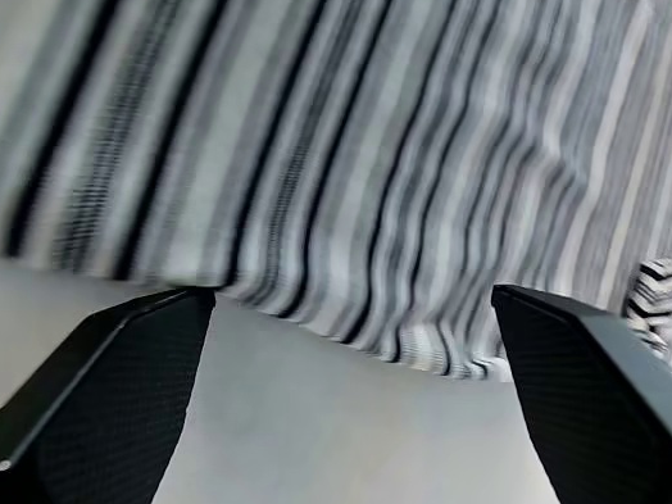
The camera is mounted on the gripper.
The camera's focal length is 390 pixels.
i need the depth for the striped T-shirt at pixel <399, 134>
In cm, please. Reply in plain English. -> Relative to the camera, the striped T-shirt at pixel <399, 134> sits at a depth of 12.3cm.
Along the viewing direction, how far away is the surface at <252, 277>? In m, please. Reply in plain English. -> The surface at <252, 277> lies at roughly 0.095m from the camera.
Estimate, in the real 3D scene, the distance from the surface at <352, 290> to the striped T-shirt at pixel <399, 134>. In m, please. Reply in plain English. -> Measured in 3D, the distance from the surface at <352, 290> to the striped T-shirt at pixel <399, 134> is 0.051m.
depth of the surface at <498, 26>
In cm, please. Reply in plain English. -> Measured from the camera, the surface at <498, 26> is 13.9cm away.
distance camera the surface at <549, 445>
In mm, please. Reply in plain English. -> From the lens, the surface at <549, 445> is about 72mm away.
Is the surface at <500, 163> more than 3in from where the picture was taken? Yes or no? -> Yes.
